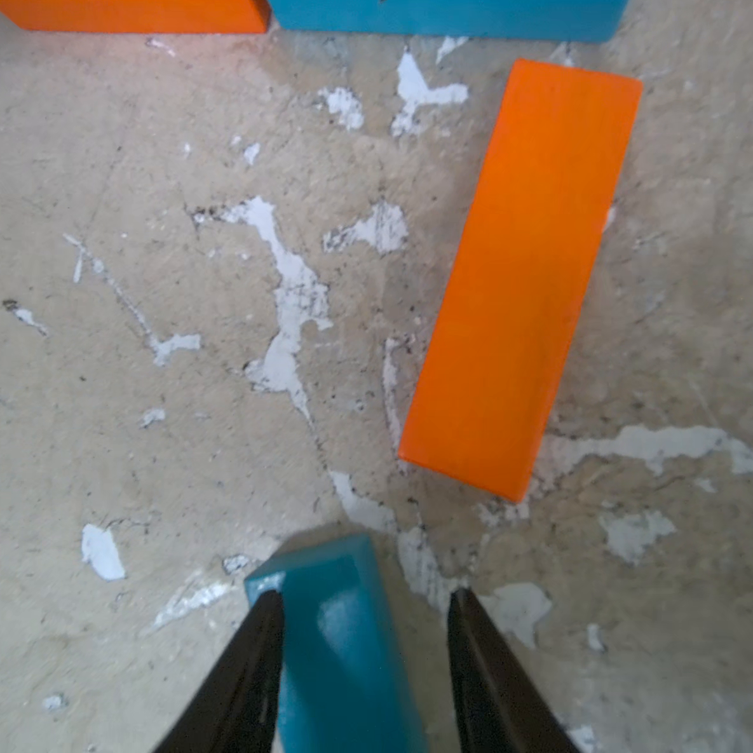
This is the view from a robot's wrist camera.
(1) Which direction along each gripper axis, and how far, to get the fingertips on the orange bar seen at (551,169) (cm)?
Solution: 4.1 centimetres to the right / 8.3 centimetres up / 4.1 centimetres forward
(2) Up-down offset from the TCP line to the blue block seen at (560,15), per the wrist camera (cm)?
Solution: 11.3 centimetres up
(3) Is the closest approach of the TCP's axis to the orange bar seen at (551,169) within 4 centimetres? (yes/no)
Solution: No
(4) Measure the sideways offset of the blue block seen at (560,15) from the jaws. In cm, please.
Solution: 4.6 centimetres to the right
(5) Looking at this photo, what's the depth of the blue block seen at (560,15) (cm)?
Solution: 10.2 centimetres
